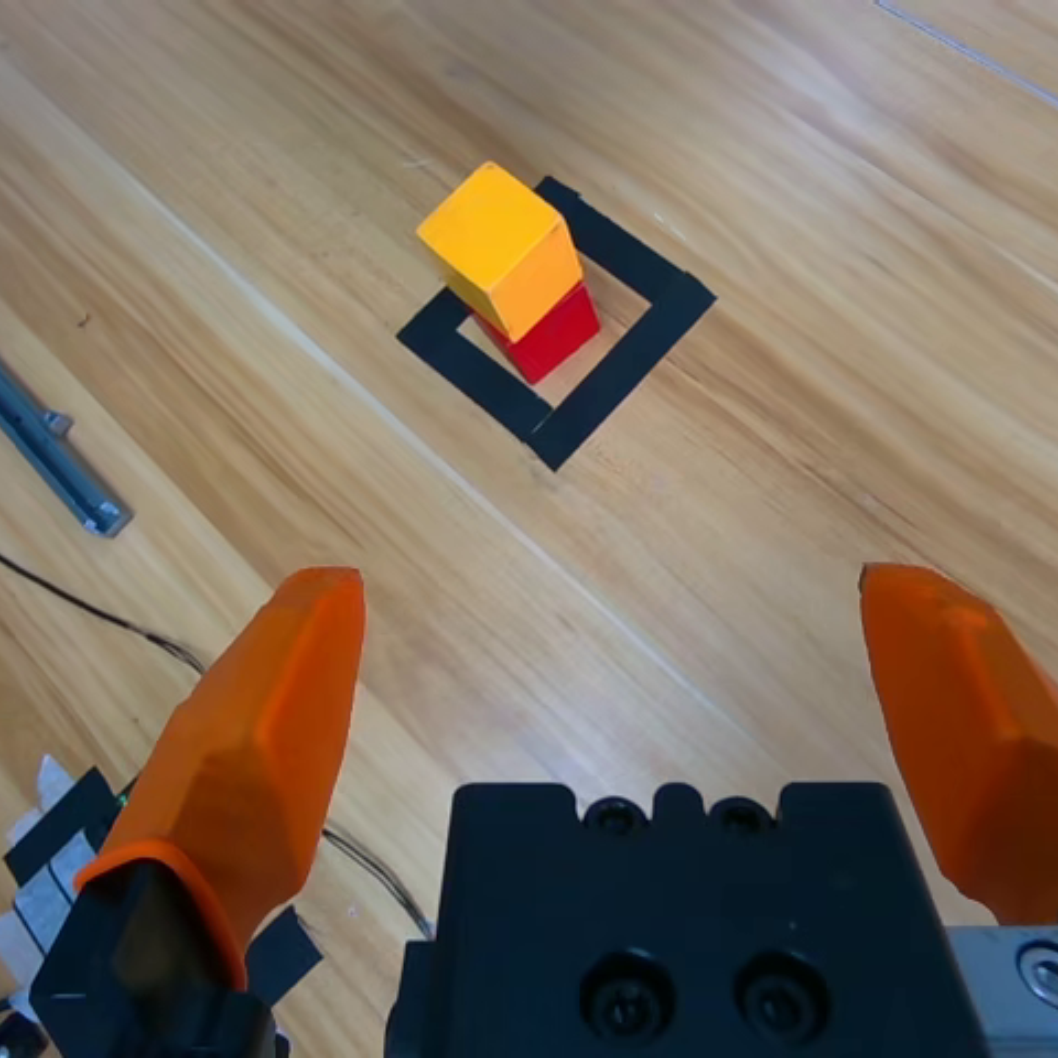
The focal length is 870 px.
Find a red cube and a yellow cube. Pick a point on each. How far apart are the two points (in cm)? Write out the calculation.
Red cube: at (571, 320), depth: about 35.1 cm
Yellow cube: at (503, 247), depth: about 29.8 cm
Offset across the image: about 2.6 cm
Depth offset = 35.1 - 29.8 = 5.3 cm
Total distance = sqrt(offset across the image^2 + depth offset^2) = sqrt(2.6^2 + 5.3^2) = 5.9 cm
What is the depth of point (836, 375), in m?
0.35
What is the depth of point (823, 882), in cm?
7.5
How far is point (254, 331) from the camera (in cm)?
40.6
